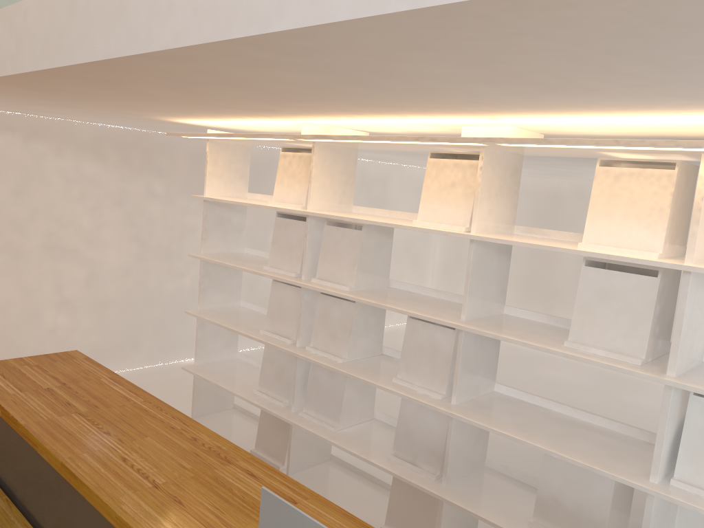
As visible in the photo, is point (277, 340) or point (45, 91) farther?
point (277, 340)

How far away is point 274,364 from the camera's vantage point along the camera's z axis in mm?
3134

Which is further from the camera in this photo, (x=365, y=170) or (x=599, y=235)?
(x=365, y=170)

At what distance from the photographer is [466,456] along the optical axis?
96.5 inches

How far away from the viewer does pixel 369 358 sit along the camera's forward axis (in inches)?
112

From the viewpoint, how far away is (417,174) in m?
6.91

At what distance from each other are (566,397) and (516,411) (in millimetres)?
2948

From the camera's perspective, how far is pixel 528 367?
227 inches

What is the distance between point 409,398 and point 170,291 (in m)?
3.01

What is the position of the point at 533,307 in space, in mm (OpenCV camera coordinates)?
(1940, 468, 6530)

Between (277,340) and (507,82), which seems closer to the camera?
(507,82)

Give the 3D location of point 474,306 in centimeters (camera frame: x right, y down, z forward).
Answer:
(46, 16, 231)

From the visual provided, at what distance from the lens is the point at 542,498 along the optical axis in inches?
83.9

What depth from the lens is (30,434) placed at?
213 cm

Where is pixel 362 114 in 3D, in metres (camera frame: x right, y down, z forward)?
(0.04, -0.55, 2.24)

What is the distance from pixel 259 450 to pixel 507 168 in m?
1.94

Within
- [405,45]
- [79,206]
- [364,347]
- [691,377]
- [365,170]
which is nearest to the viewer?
[405,45]

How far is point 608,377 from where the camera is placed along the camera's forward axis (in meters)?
5.69

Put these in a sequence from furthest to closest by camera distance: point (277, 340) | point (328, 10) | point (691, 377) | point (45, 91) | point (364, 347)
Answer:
1. point (277, 340)
2. point (364, 347)
3. point (45, 91)
4. point (691, 377)
5. point (328, 10)

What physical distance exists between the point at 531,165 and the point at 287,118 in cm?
250

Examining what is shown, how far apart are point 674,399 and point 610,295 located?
36cm

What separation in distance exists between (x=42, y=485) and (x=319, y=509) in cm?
102

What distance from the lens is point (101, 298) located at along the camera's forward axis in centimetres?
445
